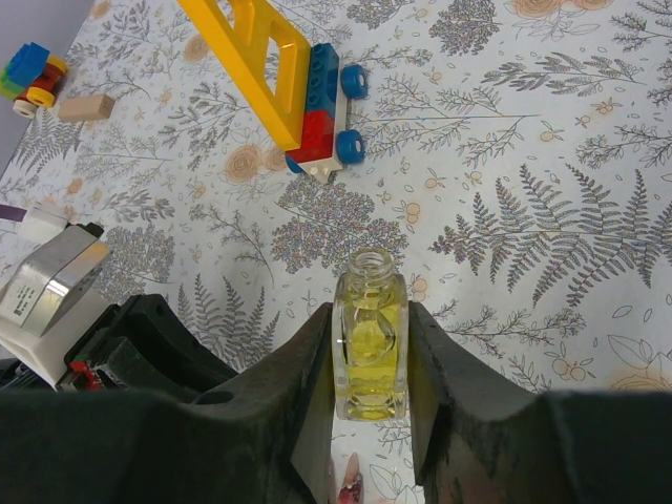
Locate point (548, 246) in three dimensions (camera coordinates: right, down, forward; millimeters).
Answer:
(140, -4, 288)

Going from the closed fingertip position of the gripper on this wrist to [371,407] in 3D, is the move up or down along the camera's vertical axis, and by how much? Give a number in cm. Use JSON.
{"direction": "down", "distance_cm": 2.7}

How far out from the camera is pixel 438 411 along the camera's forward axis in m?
0.067

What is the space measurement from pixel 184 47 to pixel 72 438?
1.889 ft

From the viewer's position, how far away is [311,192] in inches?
15.27

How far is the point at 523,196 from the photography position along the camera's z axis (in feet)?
1.005

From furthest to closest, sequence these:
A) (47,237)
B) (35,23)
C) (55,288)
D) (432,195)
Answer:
(35,23) > (432,195) > (47,237) > (55,288)

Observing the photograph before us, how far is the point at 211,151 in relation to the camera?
458 millimetres

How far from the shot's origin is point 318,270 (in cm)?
36.1

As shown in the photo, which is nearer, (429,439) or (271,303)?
(429,439)

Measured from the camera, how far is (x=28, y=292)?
21.7 centimetres

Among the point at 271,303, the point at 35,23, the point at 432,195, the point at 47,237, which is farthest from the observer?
the point at 35,23

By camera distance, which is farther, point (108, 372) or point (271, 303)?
point (271, 303)

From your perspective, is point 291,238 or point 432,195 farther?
point 291,238

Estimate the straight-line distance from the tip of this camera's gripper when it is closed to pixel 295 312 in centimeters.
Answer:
21.6

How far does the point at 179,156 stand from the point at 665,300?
43.7cm

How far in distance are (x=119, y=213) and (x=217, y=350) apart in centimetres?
20.6

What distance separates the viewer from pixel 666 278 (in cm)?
25.3

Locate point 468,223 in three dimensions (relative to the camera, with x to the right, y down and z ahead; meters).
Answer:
(0.095, -0.021, 0.318)

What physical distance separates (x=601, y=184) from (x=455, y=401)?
0.901ft

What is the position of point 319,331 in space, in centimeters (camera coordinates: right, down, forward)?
(-0.4, 2.0, 11.6)

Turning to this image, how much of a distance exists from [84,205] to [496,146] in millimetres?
440

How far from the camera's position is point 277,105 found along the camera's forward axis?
31.8 cm

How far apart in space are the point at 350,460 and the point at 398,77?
0.998 feet

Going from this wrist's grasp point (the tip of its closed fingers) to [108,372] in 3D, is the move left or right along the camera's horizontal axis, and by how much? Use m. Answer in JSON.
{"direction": "left", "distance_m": 0.125}

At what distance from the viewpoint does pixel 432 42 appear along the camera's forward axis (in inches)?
15.01

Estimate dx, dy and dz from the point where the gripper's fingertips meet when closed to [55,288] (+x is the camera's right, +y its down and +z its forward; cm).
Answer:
(-14.0, -0.3, 6.9)
